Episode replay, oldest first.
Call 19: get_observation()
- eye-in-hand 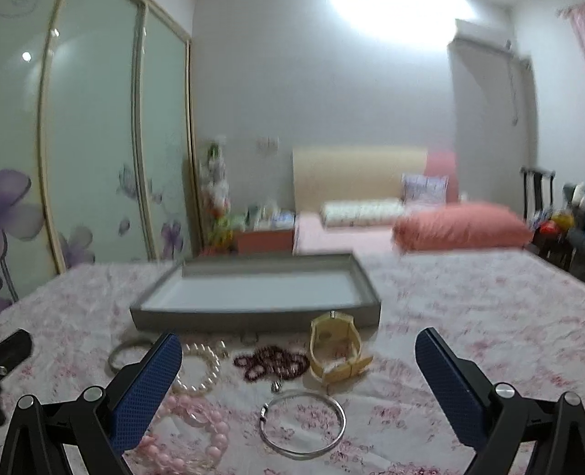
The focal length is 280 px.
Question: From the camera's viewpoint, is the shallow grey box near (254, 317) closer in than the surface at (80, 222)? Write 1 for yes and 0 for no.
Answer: 1

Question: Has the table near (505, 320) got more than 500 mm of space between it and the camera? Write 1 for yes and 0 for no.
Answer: 0

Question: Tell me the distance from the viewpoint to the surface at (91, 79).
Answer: 978 mm.

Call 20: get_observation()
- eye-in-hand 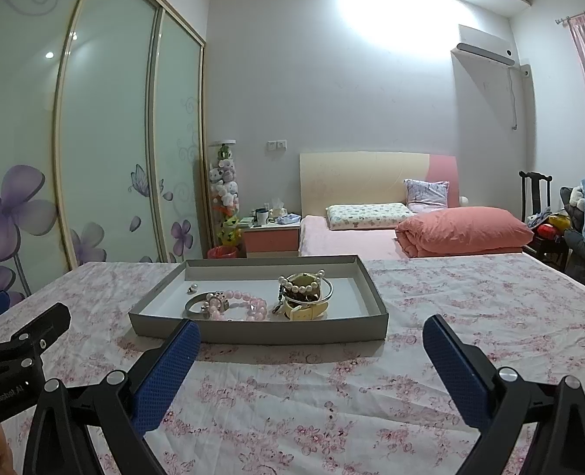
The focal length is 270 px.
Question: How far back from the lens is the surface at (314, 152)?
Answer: 2265 mm.

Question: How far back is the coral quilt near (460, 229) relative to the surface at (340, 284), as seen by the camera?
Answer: 677 mm.

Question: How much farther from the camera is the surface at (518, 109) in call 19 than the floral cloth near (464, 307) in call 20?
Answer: 1731 mm.

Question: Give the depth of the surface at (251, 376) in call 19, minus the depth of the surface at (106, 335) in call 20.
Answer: -47 mm.

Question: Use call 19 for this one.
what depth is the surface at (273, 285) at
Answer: 449 mm.

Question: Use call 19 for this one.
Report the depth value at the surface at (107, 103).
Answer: 1162 mm.

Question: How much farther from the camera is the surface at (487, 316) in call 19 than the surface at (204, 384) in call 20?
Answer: 67 mm.

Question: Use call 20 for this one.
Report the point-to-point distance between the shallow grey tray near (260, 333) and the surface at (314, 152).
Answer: 2169 mm.

